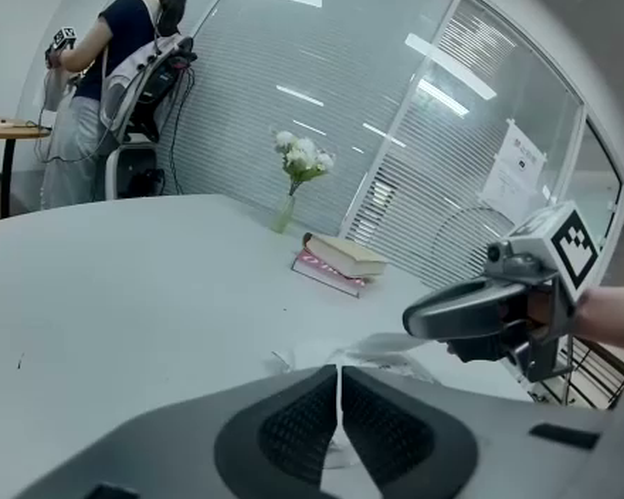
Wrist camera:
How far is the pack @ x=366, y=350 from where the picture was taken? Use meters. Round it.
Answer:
0.20
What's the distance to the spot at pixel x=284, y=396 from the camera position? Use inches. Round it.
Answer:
3
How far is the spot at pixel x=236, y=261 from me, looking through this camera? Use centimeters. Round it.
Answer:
39
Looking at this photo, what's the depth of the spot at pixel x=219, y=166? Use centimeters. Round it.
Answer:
94
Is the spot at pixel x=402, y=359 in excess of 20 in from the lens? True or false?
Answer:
False
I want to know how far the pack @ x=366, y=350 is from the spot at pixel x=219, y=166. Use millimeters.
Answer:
1006
